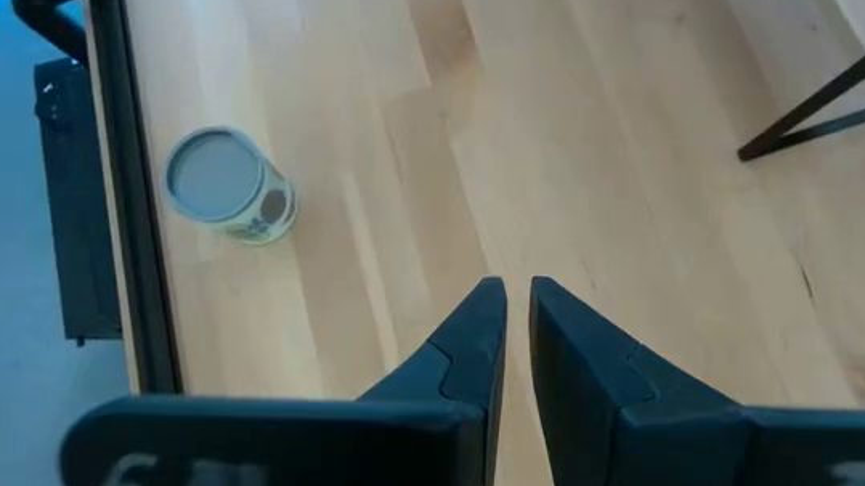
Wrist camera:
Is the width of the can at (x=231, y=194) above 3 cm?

Yes

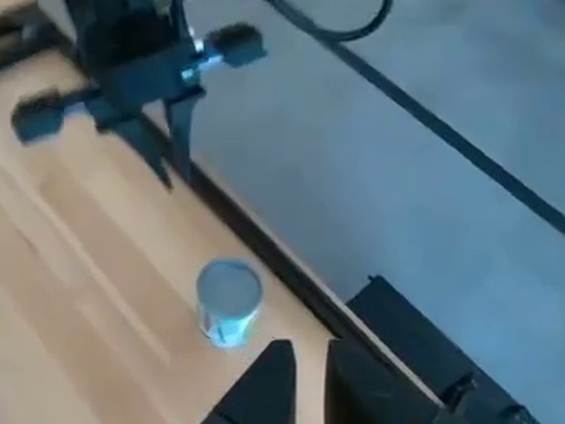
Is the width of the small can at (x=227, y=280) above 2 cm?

Yes

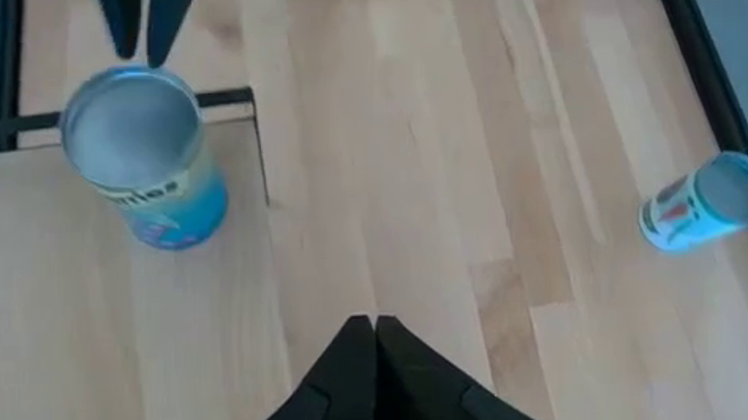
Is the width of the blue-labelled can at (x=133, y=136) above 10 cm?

No

